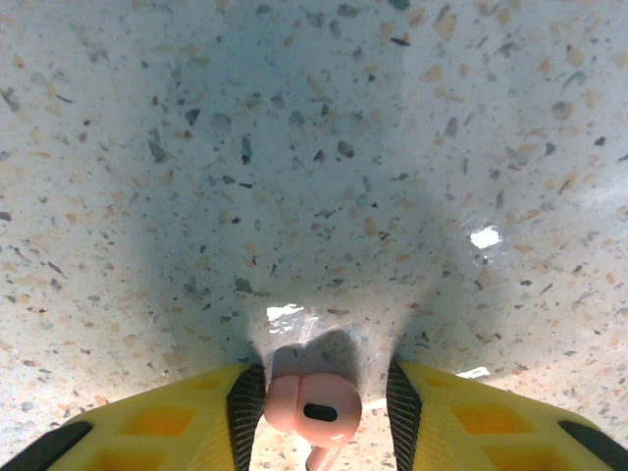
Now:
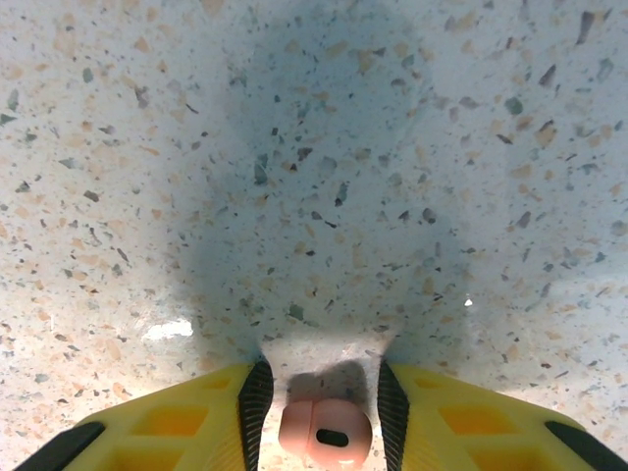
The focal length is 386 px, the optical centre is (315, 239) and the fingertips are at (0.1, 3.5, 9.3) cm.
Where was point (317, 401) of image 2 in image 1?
[302, 376]
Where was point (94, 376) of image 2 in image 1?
[74, 394]
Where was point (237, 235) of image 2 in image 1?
[158, 220]
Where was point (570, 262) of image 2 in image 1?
[518, 162]
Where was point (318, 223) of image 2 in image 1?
[233, 187]
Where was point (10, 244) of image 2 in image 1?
out of view
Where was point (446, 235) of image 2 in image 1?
[371, 165]
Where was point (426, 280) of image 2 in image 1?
[365, 220]
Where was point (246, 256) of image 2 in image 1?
[174, 240]
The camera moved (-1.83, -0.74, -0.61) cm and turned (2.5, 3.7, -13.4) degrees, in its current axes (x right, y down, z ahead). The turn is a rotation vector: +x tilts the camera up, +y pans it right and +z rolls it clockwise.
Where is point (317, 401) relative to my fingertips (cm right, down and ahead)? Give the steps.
Match in image 1: (302, 376)
Lens distortion: small
With the camera's turn undone = (302, 376) rotated by (-2.5, -3.7, 13.4) degrees = (243, 386)
Parallax in x = 243 - 317 = -74 px
Pixels from centre = 243 - 315 = -72 px
Depth = (focal length * move right - pixels from centre * move ahead) / parallax = (386 * (-1.83) - (-72) * (-0.61)) / (-74) = (-706.38 - 43.92) / (-74) = -750.3 / (-74) = 10.1 cm
Right of the camera = (x - centre x) * depth / focal length = (317 - 315) * 10.1 / 386 = 0.1 cm
Down from the camera = (y - centre y) * depth / focal length = (401 - 239) * 10.1 / 386 = 4.2 cm
From the fingertips = (right, down, depth) - fingertips = (0.1, 4.2, 10.1) - (0.1, 3.5, 9.3) = (0.0, 0.7, 0.8) cm
Would closing now pinch that exact spot? maybe
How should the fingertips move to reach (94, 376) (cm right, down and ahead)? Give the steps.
Match in image 1: (74, 394)
Lens distortion: small
With the camera's turn undone = (74, 394) rotated by (-2.5, -3.7, 13.4) degrees = (0, 354)
Parallax in x = 0 - 94 = -94 px
Pixels from centre = 0 - 315 = -315 px
Depth = (focal length * move right - pixels from centre * move ahead) / parallax = (386 * (-1.83) - (-315) * (-0.61)) / (-94) = (-706.38 - 192.15) / (-94) = -898.53 / (-94) = 9.6 cm
Right of the camera = (x - centre x) * depth / focal length = (94 - 315) * 9.6 / 386 = -5.5 cm
Down from the camera = (y - centre y) * depth / focal length = (376 - 239) * 9.6 / 386 = 3.4 cm
From the fingertips = (right, down, depth) - fingertips = (-5.5, 3.4, 9.6) - (0.1, 3.5, 9.3) = (-5.6, -0.1, 0.3) cm
Would closing now pinch that exact spot? no
